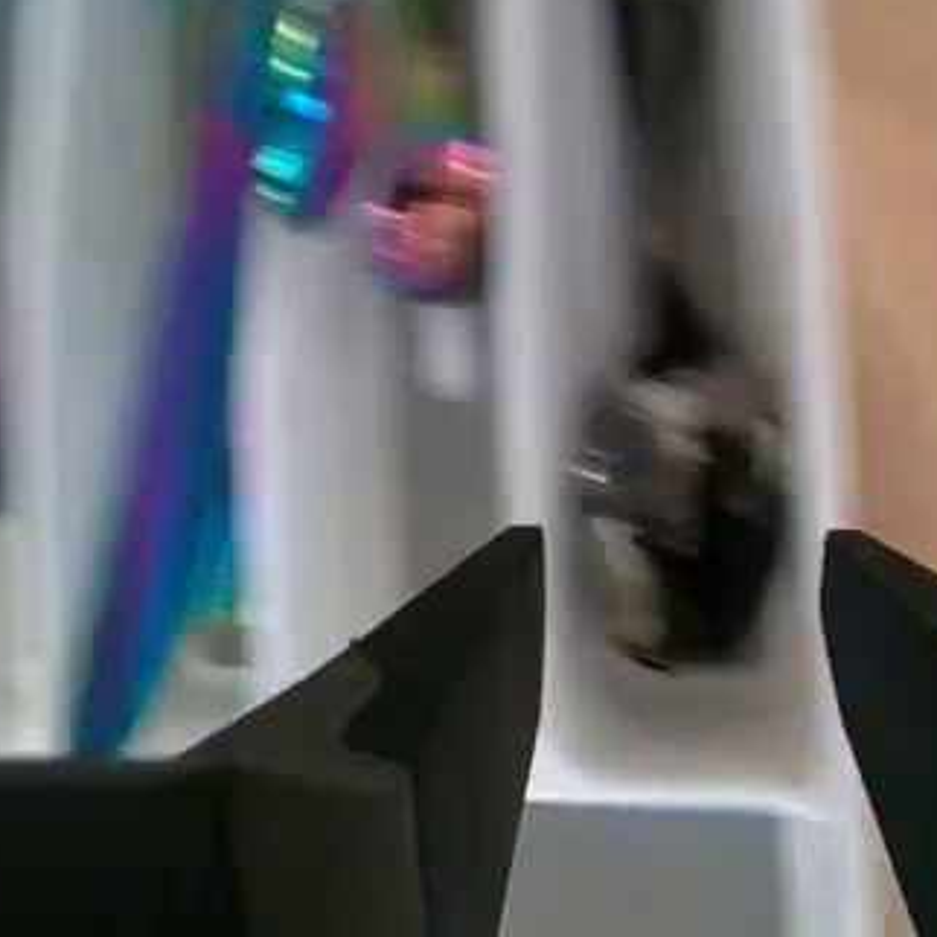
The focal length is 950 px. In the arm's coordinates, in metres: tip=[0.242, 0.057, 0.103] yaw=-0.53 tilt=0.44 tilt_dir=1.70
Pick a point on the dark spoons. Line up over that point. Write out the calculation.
Dark spoons: pixel (679, 504)
Going straight down, the gripper lands at: (769, 493)
Error right in the picture ~ -0.017 m
Error up in the picture ~ -0.002 m
Picture right, in the arm's axes = (cos(yaw), sin(yaw)) = (cos(-0.53), sin(-0.53)) = (0.863, -0.506)
Picture up, in the arm's axes = (-sin(yaw), cos(yaw)) = (0.506, 0.863)
Move = error right * picture right + error up * picture up = -0.017 * (0.863, -0.506) + (-0.002) * (0.506, 0.863) = (-0.016, 0.007) m
New position = tip + move = (0.242, 0.057) + (-0.016, 0.007) = (0.226, 0.064) m
Distance to move = sqrt((-0.016)**2 + 0.007**2) = 0.017 m
Lined up before the move (within 0.02 m)? 0.017 < 0.02, so yes
